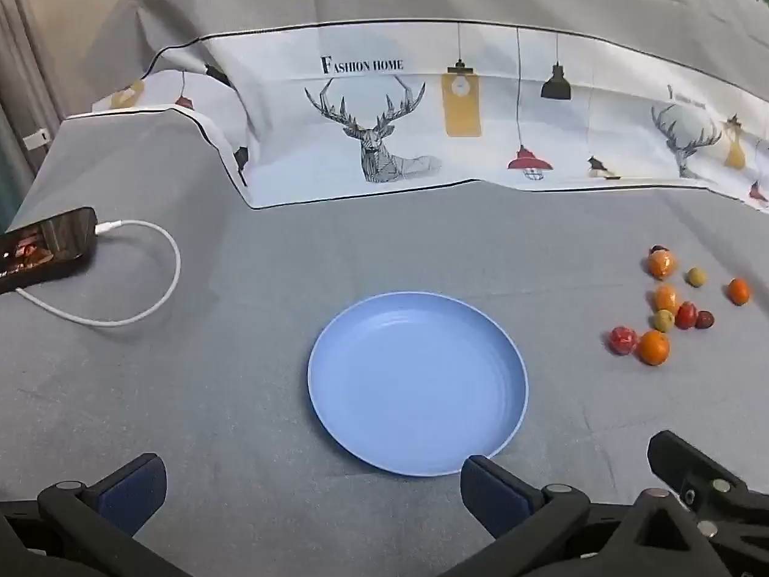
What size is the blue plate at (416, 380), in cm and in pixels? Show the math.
Real size ≈ 19.7 cm
Opposite edges: (308, 384), (528, 384)
Apparent size = 528 - 308 = 220 px
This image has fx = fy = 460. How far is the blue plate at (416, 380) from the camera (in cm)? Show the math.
Depth = focal length × real size / apparent size = 460 × 19.7 / 220 = 41.2 cm
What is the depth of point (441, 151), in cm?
64.0
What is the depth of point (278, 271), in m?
0.51
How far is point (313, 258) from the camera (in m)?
0.53
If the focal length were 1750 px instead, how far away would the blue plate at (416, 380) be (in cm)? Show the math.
Depth = focal length × real size / apparent size = 1750 × 19.7 / 220 = 156.7 cm
